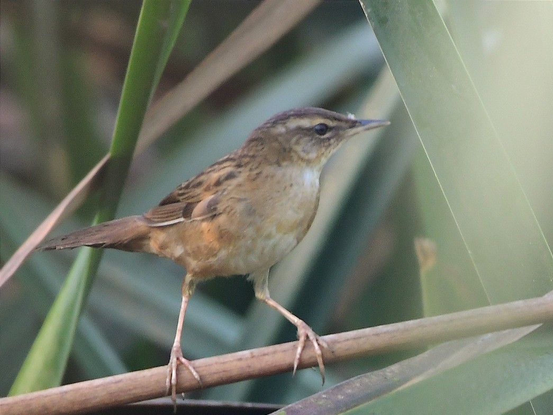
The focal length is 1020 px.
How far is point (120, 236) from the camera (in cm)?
35.5
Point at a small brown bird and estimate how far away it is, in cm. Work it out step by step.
Location: (236, 214)
Opposite edges: (43, 249), (388, 123)
Apparent size = √((388 - 43)² + (249 - 123)²) = 367 px
Real size ≈ 12.7 cm
Depth = focal length × real size / apparent size = 1020 × 12.7 / 367 = 35.3 cm
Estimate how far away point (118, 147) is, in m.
0.30
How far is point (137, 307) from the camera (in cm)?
42.8
